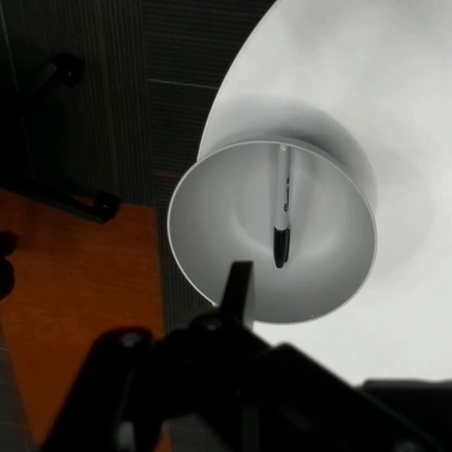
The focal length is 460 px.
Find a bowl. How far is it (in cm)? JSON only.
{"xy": [317, 285], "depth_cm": 42.9}
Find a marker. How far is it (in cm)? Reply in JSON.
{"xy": [283, 194], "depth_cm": 39.4}
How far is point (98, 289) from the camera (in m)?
1.512
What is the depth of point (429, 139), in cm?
38.4
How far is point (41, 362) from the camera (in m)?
1.741
